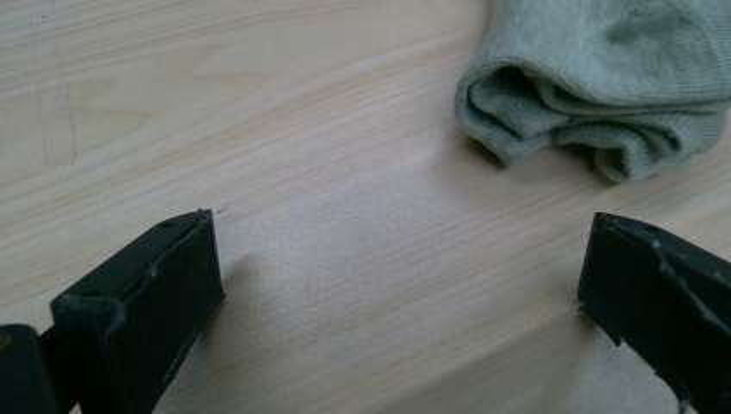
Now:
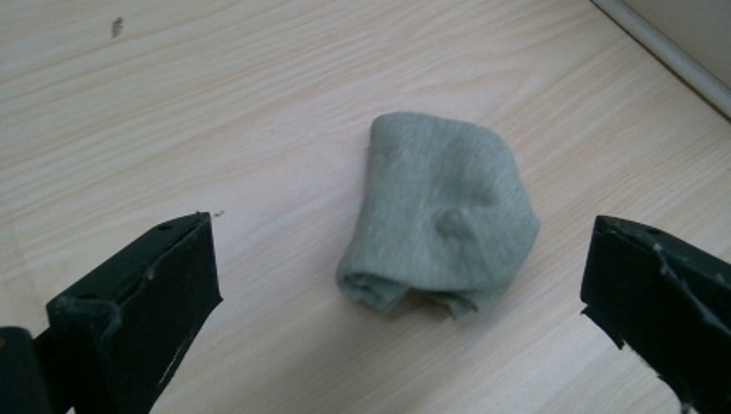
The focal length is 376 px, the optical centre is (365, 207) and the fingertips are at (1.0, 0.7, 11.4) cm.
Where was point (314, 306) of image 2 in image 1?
[413, 153]
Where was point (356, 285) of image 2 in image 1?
[481, 111]
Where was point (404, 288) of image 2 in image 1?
[558, 117]
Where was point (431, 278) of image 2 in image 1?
[612, 87]
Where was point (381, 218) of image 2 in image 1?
[534, 7]
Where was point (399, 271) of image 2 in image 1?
[564, 67]
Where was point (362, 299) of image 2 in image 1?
[488, 137]
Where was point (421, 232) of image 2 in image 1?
[586, 43]
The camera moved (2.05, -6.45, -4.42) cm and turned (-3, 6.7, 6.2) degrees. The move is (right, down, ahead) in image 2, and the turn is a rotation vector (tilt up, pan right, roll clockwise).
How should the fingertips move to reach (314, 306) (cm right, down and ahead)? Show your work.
Same point in image 1: (413, 153)
Lens distortion: small
Without the rotation = (413, 153) rotated by (3, -6.7, -6.2) degrees = (362, 131)
Disparity in y = 131 - 306 = -175 px
Pixels from centre = 131 - 207 = -76 px
Depth = (focal length * move down - pixels from centre * move ahead) / disparity = (376 * (-6.45) - (-76) * (-4.42)) / (-175) = (-2425.2 - 335.92) / (-175) = -2761.12 / (-175) = 15.8 cm
Right of the camera = (x - centre x) * depth / focal length = (314 - 365) * 15.8 / 376 = -2.1 cm
Down from the camera = (y - centre y) * depth / focal length = (306 - 207) * 15.8 / 376 = 4.2 cm
From the fingertips = (right, down, depth) - fingertips = (-2.1, 4.2, 15.8) - (1.0, 0.7, 11.4) = (-3.1, 3.5, 4.4) cm
Between the fingers? no
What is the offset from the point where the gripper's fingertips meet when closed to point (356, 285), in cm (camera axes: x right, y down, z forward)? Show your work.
Same point in image 1: (481, 111)
Lens distortion: small
Without the rotation = (481, 111) rotated by (3, -6.7, -6.2) degrees = (424, 83)
Disparity in y = 83 - 285 = -202 px
Pixels from centre = 83 - 207 = -124 px
Depth = (focal length * move down - pixels from centre * move ahead) / disparity = (376 * (-6.45) - (-124) * (-4.42)) / (-202) = (-2425.2 - 548.08) / (-202) = -2973.28 / (-202) = 14.7 cm
Right of the camera = (x - centre x) * depth / focal length = (356 - 365) * 14.7 / 376 = -0.4 cm
Down from the camera = (y - centre y) * depth / focal length = (285 - 207) * 14.7 / 376 = 3.0 cm
From the fingertips = (right, down, depth) - fingertips = (-0.4, 3.0, 14.7) - (1.0, 0.7, 11.4) = (-1.4, 2.3, 3.3) cm
Between the fingers? no
